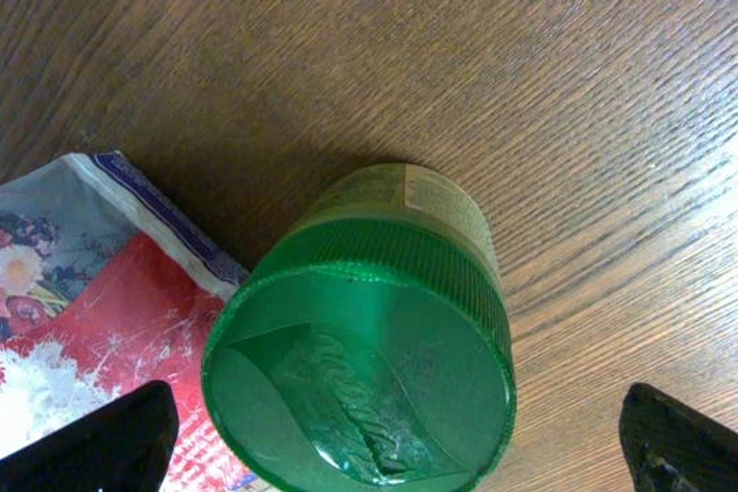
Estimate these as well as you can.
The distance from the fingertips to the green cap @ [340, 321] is 2.6 cm.
